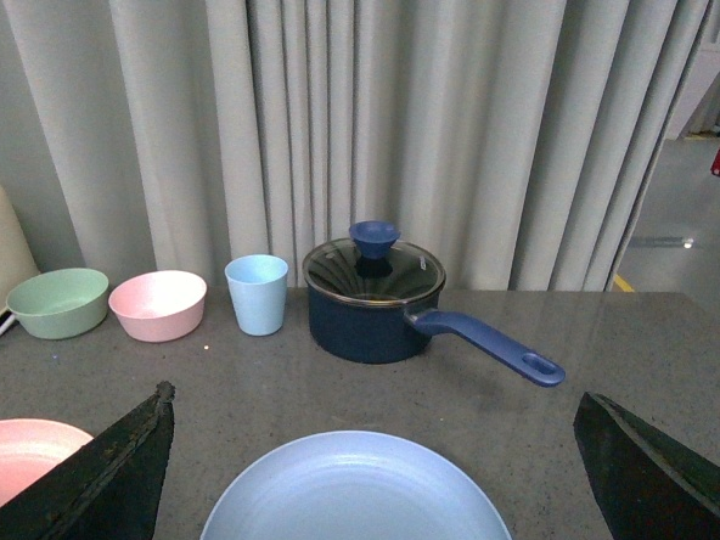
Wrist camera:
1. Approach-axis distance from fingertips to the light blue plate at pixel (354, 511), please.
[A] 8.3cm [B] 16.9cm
B
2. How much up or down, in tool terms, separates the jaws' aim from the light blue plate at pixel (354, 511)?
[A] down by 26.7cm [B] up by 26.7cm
A
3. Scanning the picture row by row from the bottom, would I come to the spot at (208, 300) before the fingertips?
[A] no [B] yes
A
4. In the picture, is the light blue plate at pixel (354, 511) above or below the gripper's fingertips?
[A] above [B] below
B
